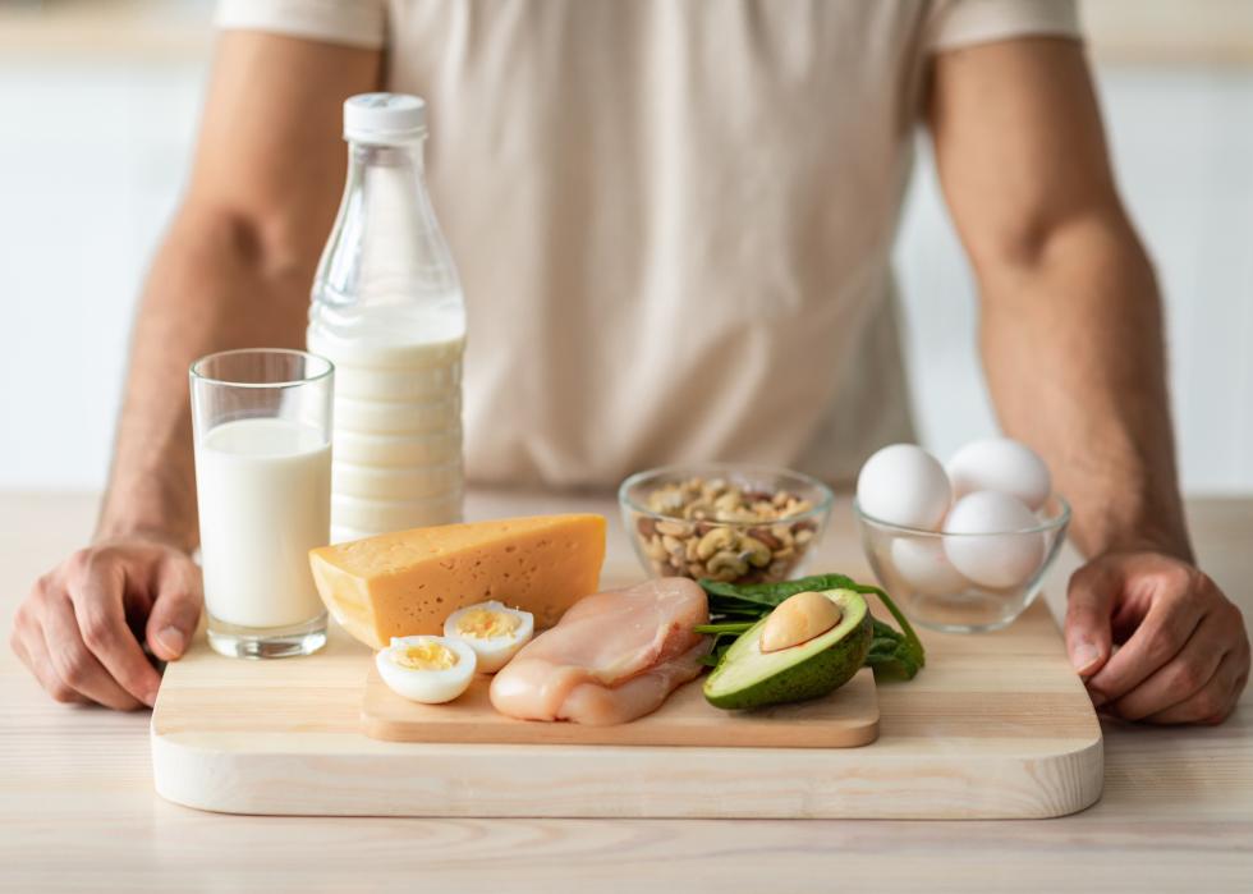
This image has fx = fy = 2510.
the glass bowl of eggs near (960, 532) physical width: 4.0 in
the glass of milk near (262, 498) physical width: 2.4 in
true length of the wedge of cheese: 5.2 in
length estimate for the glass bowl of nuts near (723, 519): 4.0 in
